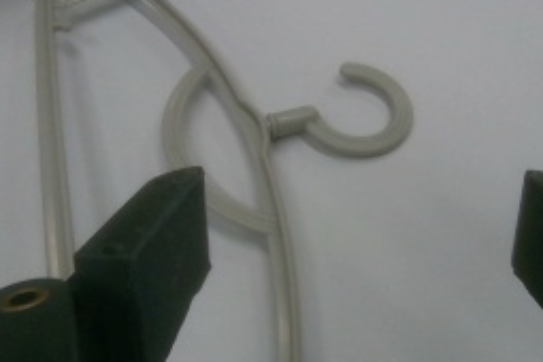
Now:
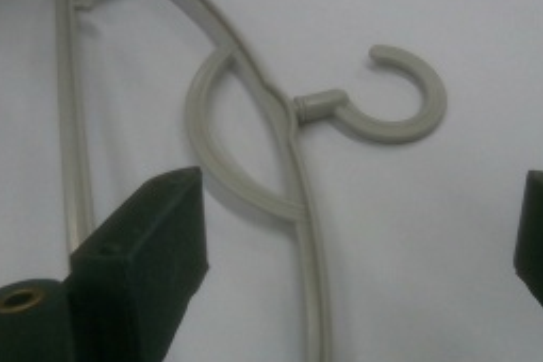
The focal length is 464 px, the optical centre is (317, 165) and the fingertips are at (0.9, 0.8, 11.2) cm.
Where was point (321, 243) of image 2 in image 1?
[291, 254]
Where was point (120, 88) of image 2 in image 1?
[98, 106]
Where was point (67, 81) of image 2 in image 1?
[46, 101]
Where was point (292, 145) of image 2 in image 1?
[265, 160]
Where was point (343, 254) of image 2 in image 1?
[314, 264]
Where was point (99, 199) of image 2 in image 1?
[78, 215]
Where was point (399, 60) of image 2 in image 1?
[368, 77]
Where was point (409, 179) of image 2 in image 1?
[378, 191]
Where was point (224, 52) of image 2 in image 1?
[200, 70]
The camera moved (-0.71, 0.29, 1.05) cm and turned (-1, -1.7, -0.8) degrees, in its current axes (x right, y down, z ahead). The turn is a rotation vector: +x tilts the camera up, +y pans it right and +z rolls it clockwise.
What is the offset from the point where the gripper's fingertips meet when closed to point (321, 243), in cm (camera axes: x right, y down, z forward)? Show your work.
Same point in image 1: (291, 254)
Lens distortion: small
Corrected for the turn = (291, 254) rotated by (1, 1.7, 0.8) degrees = (304, 245)
Shift in x = 304 - 321 = -17 px
Pixels from centre = 304 - 317 = -13 px
Depth = (focal length × move right - pixels from centre × move ahead) / shift = (464 × (-0.71) - (-13) × 1.05) / (-17) = (-329.44 - (-13.65)) / (-17) = -315.79 / (-17) = 18.6 cm
Right of the camera = (x - centre x) × depth / focal length = (321 - 317) × 18.6 / 464 = 0.2 cm
Down from the camera = (y - centre y) × depth / focal length = (243 - 165) × 18.6 / 464 = 3.1 cm
Offset = (right, down, depth) - fingertips = (0.2, 3.1, 18.6) - (0.9, 0.8, 11.2) = (-0.7, 2.3, 7.4) cm
If I closed now, would that point be between the fingertips? no
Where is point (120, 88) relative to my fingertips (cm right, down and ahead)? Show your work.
Same point in image 1: (98, 106)
Lens distortion: small
Corrected for the turn = (98, 106) rotated by (1, 1.7, 0.8) degrees = (115, 96)
Shift in y = 96 - 88 = 8 px, too small to triangulate
Depth ≈ 24.6 cm
Right of the camera = (x - centre x) × depth / focal length = (120 - 317) × 24.6 / 464 = -10.4 cm
Down from the camera = (y - centre y) × depth / focal length = (88 - 165) × 24.6 / 464 = -4.1 cm
Offset = (right, down, depth) - fingertips = (-10.4, -4.1, 24.6) - (0.9, 0.8, 11.2) = (-11.3, -4.9, 13.4) cm
If I closed now, would that point be between the fingertips? no
